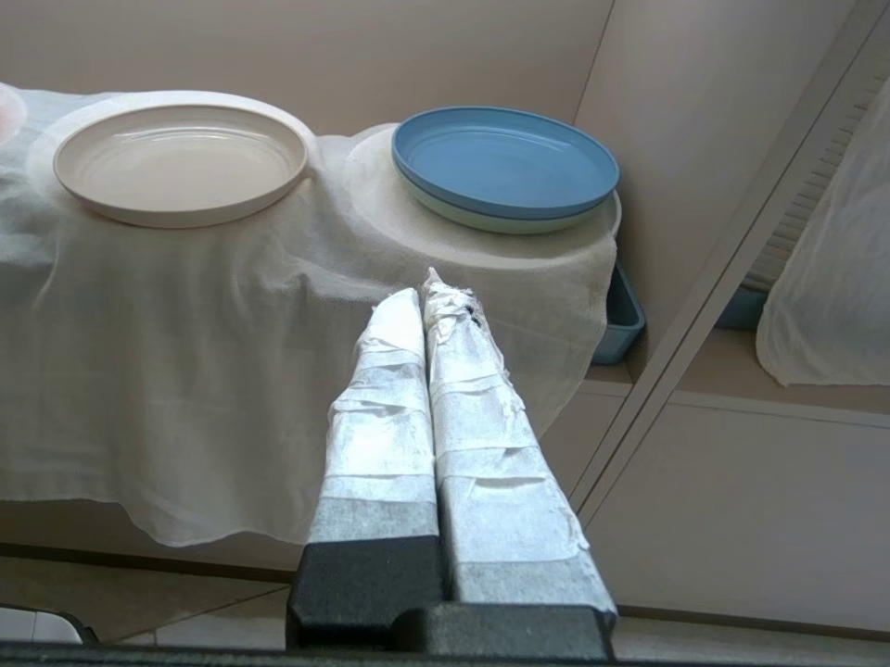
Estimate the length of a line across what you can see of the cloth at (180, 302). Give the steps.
Actual span ≈ 40.4 cm
Endpoints: (137, 525), (221, 95)
Span in pixels = √((221 − 137)² + (525 − 95)²) = 438 px
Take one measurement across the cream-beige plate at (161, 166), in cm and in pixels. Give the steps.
Actual span ≈ 19.5 cm
Endpoints: (54, 166), (304, 166)
Span in pixels = 304 − 54 = 250 px
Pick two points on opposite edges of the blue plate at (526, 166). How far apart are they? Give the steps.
Actual span ≈ 19.1 cm
Endpoints: (393, 142), (615, 183)
Span in pixels = √((615 − 393)² + (183 − 142)²) = 226 px
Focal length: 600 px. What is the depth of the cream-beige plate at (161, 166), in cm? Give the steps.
Distance from the camera = focal length × actual span ÷ span in pixels = 600 × 19.5 ÷ 250 = 46.8 cm
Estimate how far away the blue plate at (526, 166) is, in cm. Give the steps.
Distance from the camera = focal length × actual span ÷ span in pixels = 600 × 19.1 ÷ 226 = 50.7 cm
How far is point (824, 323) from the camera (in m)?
0.511
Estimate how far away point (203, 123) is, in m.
0.553
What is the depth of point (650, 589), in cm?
68.5
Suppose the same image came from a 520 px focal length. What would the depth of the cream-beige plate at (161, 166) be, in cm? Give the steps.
Distance from the camera = focal length × actual span ÷ span in pixels = 520 × 19.5 ÷ 250 = 40.6 cm
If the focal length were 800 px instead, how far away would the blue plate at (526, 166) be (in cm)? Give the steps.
Distance from the camera = focal length × actual span ÷ span in pixels = 800 × 19.1 ÷ 226 = 67.6 cm
